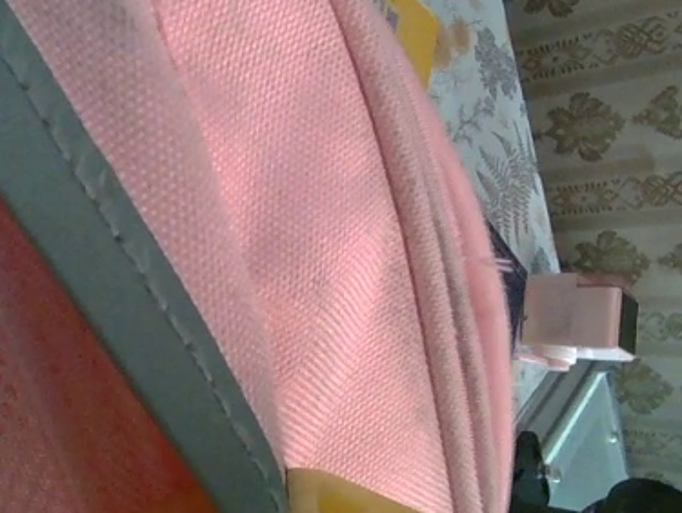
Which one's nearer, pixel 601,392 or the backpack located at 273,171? backpack located at 273,171
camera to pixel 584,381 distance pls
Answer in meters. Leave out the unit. 0.725
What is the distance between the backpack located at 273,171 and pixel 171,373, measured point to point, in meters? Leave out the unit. 0.058
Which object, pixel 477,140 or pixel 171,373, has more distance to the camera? pixel 477,140
